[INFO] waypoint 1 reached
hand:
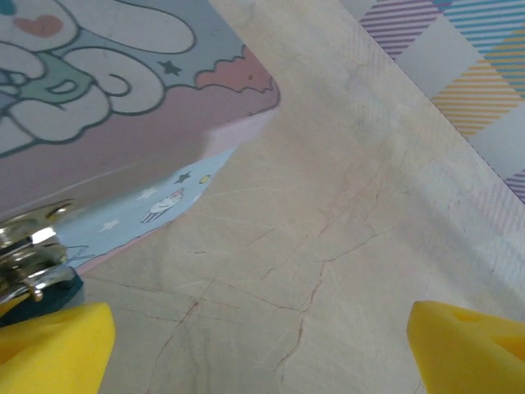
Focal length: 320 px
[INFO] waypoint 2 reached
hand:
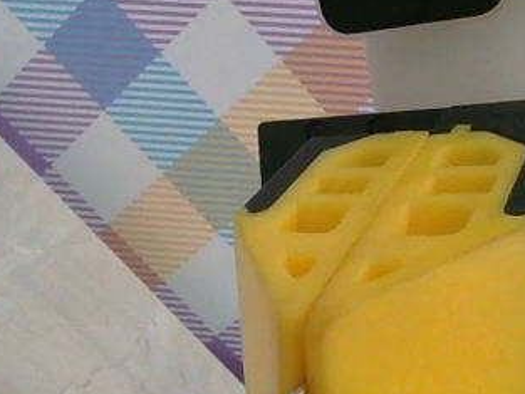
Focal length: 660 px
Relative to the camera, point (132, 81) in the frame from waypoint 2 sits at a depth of 28.1 in.
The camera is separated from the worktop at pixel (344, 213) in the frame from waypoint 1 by 8.7 in.
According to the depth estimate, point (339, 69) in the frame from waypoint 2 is 26.7 in from the camera.
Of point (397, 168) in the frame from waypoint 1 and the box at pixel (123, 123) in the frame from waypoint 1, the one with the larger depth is point (397, 168) in the frame from waypoint 1.
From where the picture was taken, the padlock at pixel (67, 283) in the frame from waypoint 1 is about 3.2 in away.
